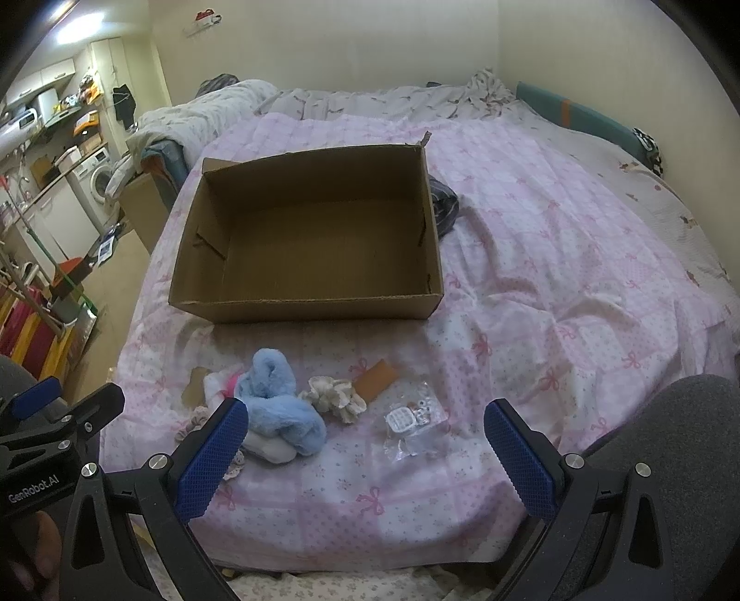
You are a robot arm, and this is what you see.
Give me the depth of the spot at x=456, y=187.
473 mm
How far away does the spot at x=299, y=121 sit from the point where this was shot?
813 mm
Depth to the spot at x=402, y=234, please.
358 mm
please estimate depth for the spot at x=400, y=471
210 mm
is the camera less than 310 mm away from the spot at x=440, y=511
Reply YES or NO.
YES
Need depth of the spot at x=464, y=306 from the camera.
327 mm
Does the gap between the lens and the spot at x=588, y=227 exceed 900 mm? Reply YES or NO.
NO
